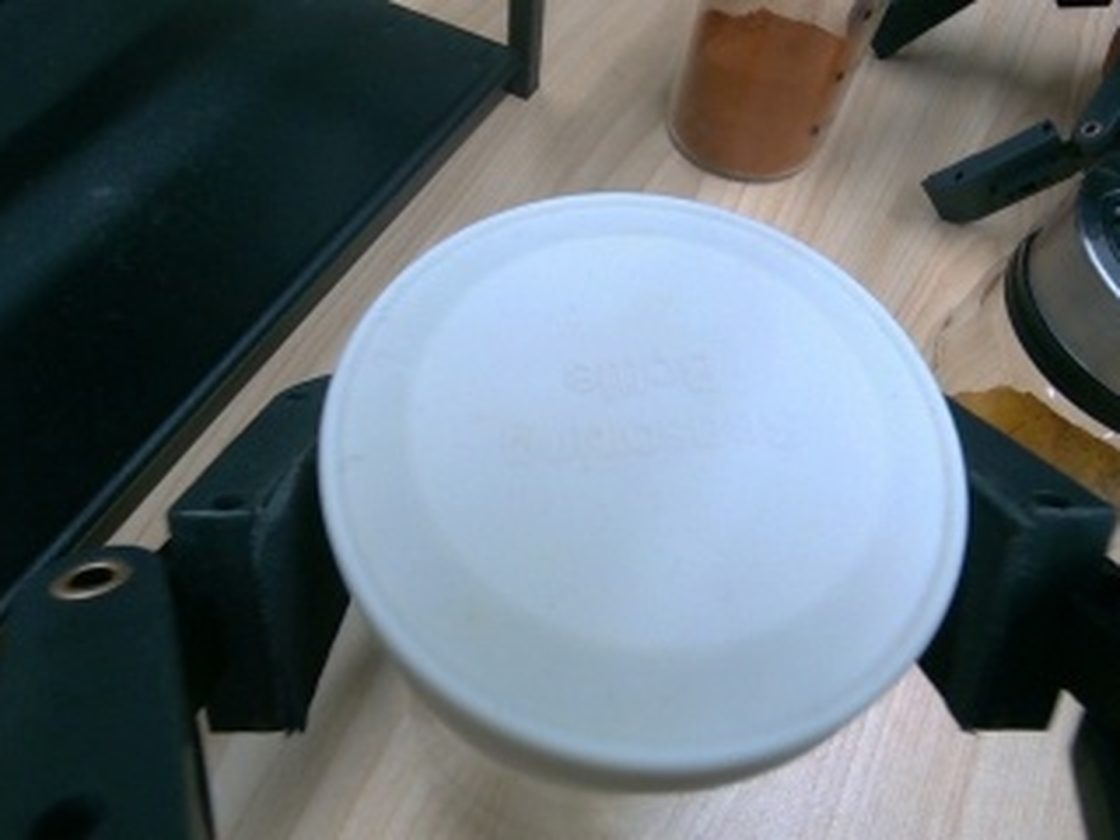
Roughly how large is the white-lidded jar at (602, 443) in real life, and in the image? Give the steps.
True size ≈ 6.7 cm
Endpoints: (433, 249), (845, 721)
Size in the image = √((845 − 433)² + (721 − 249)²) = 627 px
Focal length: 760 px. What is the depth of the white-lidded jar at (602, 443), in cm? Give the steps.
Distance = focal length × true size ÷ size in the image = 760 × 6.7 ÷ 627 = 8.1 cm
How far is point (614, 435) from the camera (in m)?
0.08
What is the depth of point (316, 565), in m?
0.09
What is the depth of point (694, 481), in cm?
8.0
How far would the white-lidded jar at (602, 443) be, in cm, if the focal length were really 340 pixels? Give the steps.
Distance = focal length × true size ÷ size in the image = 340 × 6.7 ÷ 627 = 3.6 cm
